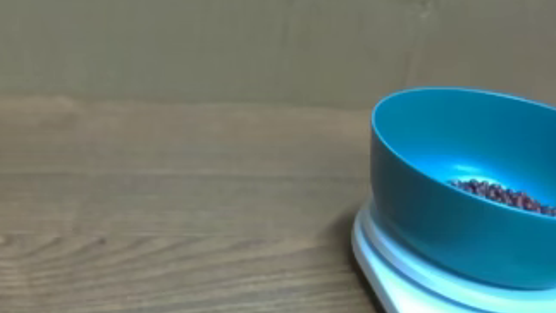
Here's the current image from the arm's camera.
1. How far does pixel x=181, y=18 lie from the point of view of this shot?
22.7 inches
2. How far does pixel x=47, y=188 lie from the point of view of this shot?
16.7 inches
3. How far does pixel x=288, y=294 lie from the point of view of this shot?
14.5 inches
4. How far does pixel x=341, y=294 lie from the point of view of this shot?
14.8 inches
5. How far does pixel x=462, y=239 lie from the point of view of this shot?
12.8 inches
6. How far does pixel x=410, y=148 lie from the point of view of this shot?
17.2 inches
